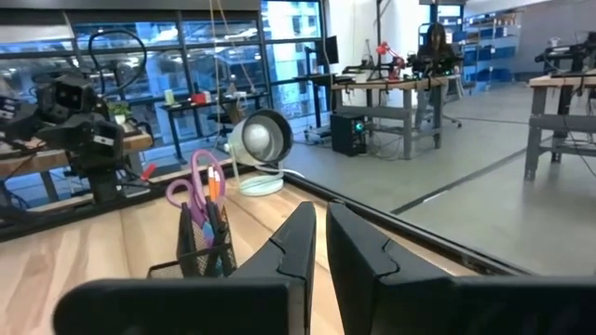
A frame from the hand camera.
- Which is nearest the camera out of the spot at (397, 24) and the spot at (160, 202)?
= spot at (160, 202)
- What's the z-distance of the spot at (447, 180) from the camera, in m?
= 2.71
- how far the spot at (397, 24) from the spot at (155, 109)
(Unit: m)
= 3.77
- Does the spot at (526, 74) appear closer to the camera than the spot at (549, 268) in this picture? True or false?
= false
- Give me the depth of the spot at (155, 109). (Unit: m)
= 4.48
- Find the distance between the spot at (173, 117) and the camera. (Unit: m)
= 4.35
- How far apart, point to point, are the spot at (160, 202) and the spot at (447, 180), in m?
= 2.63
